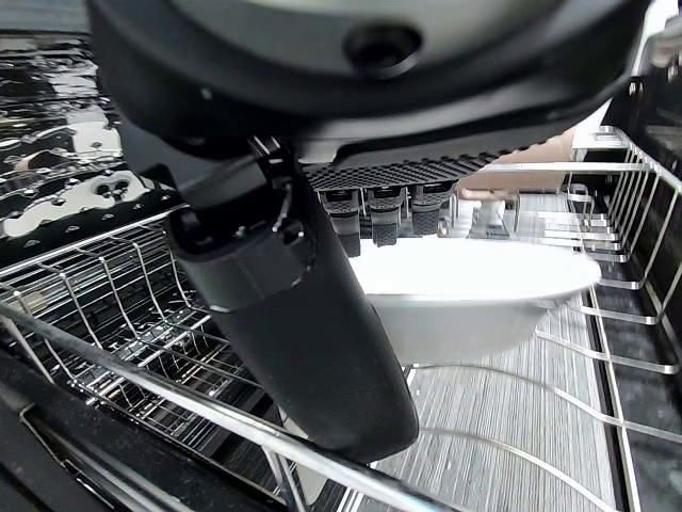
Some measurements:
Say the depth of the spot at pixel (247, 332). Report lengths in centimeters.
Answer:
The depth is 6.9 cm.
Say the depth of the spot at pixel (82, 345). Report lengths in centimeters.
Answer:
The depth is 14.0 cm.
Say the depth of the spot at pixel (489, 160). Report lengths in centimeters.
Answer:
The depth is 6.8 cm.
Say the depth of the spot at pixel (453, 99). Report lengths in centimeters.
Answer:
The depth is 4.6 cm.
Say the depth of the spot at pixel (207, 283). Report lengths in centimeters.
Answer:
The depth is 6.2 cm.
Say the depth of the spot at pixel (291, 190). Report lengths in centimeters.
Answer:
The depth is 6.2 cm.
